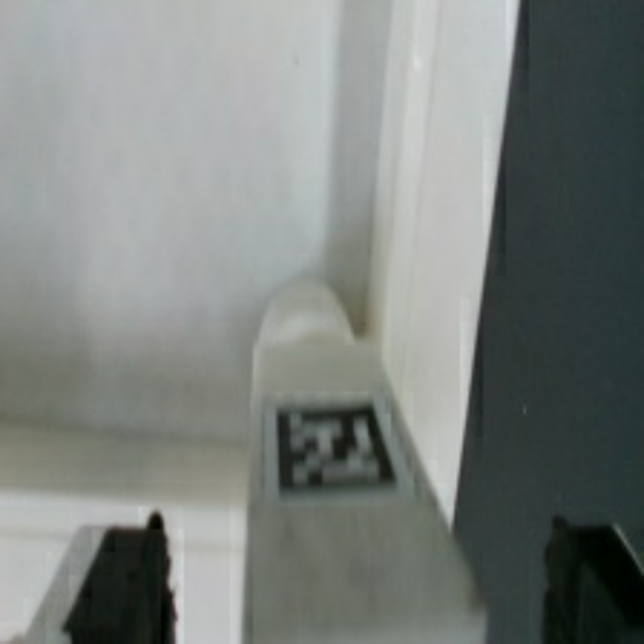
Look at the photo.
Along the camera's viewing axis, the spot at pixel (194, 461) is 14.7 centimeters out.
The distance from the camera to the spot at pixel (127, 251) is 14.4 centimeters.
Relative to the camera, the spot at pixel (130, 498) sits at a depth of 13.2 centimeters.
The camera depth at the spot at pixel (263, 162) is 14.4 centimeters.
The z-distance from the camera to the spot at pixel (4, 398) is 14.6 centimeters.
When the spot at pixel (435, 573) and the spot at pixel (464, 139) are compared by distance to the camera, the closer is the spot at pixel (435, 573).
